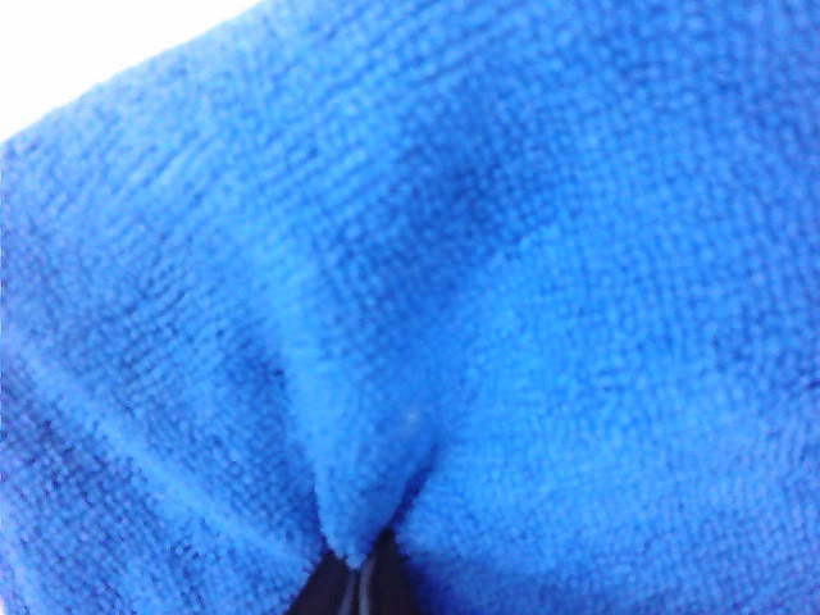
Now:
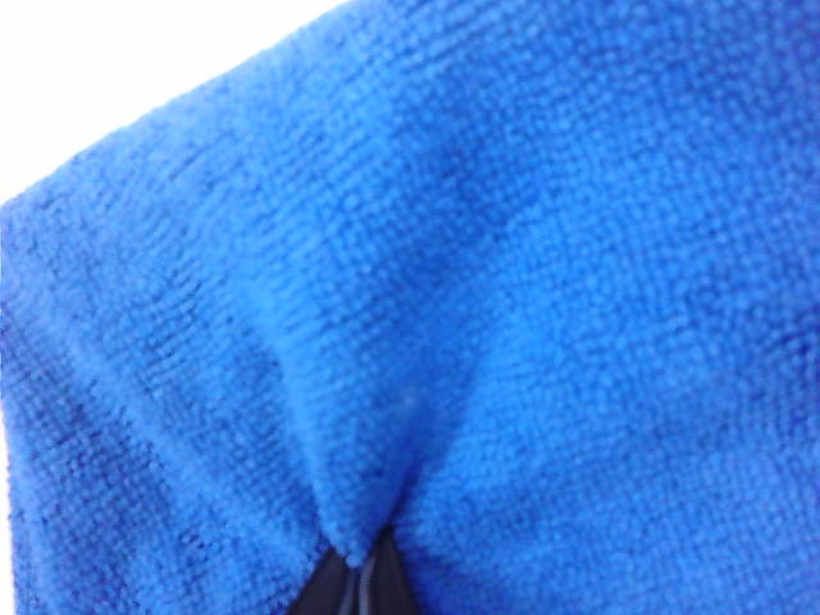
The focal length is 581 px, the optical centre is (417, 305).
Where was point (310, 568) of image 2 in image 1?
moved
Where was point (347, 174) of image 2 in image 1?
moved
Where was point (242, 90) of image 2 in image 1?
moved
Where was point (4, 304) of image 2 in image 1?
out of view
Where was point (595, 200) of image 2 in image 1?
moved
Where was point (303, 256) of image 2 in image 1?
moved
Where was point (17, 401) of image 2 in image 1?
out of view
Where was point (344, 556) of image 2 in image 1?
moved
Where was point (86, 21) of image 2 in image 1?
out of view
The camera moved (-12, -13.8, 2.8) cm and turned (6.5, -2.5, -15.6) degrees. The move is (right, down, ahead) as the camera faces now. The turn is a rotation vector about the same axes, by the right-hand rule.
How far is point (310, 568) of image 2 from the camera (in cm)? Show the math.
Match in image 1: it moved, so can't triangulate
Estimated depth ~ 9.0 cm
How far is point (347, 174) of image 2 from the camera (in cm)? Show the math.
Match in image 1: it moved, so can't triangulate
Estimated depth ~ 7.9 cm
